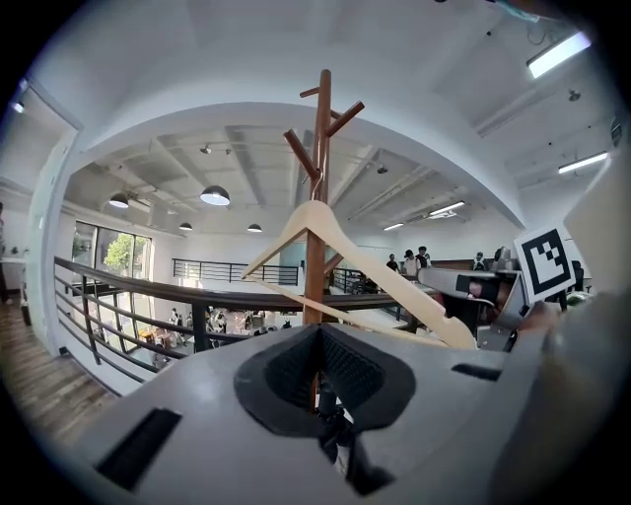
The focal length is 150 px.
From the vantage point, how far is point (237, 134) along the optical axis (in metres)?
2.245

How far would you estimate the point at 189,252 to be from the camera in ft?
16.469

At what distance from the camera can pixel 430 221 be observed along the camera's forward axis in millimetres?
4491

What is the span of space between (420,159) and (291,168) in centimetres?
315.6

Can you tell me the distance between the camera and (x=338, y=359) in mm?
80

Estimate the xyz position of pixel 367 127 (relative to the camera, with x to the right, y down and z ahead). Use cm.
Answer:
(37.4, -92.7, 89.8)

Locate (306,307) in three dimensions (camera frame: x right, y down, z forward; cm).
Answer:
(-1.8, 9.0, 23.0)

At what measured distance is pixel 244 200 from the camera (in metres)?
4.720

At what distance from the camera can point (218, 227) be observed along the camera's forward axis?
200.66 inches

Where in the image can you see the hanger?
(394, 280)

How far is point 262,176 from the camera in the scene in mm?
3711

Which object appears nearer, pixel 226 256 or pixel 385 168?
pixel 385 168

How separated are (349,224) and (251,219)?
3772 mm

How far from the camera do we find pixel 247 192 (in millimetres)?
4298

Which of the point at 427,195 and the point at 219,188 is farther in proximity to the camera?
the point at 427,195

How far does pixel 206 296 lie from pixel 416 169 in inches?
166.91

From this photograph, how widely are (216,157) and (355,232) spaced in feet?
16.262

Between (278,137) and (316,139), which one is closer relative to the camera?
(316,139)
